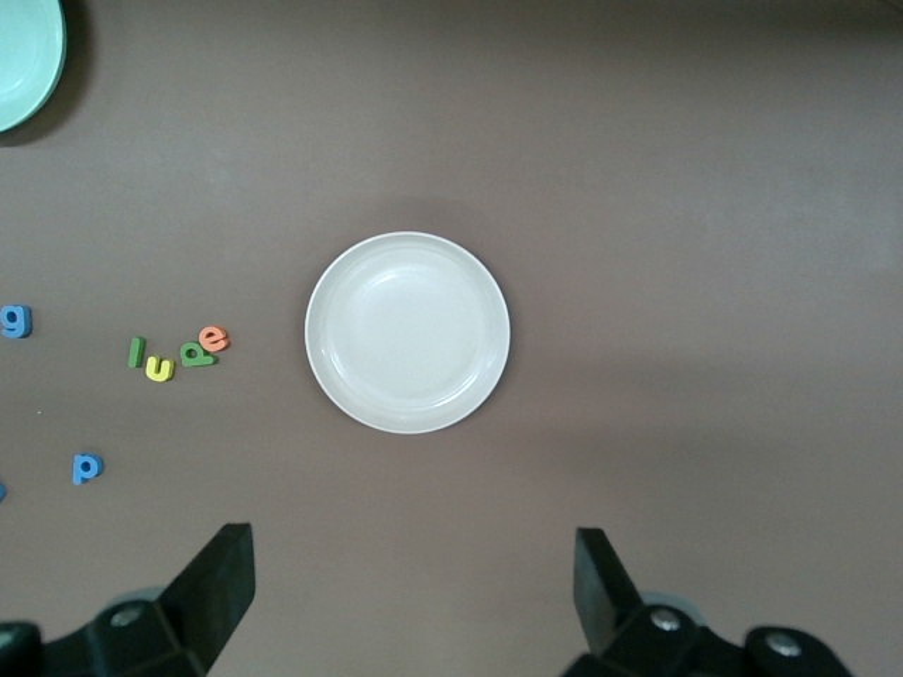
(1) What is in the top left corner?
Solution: Part of a mint-green dish
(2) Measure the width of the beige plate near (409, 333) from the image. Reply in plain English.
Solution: The beige plate near (409, 333) is roughly 20.1 cm across.
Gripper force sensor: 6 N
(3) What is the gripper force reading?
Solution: The gripper force sensor reads 6 N.
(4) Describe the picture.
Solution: A white plate sits on a plain grey-brown surface with colorful letters to its left, part of a mint-green dish in the corner, and black gripper fingers at the bottom.
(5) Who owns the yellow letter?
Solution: Can't tell from the photo
